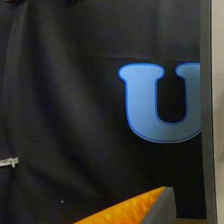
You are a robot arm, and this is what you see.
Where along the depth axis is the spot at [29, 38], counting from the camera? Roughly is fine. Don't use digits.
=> ninety centimetres
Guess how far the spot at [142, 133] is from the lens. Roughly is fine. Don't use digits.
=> eighty centimetres
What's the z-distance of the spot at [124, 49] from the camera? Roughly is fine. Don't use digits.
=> seventy-nine centimetres
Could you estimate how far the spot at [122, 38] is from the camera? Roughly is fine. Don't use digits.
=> seventy-nine centimetres
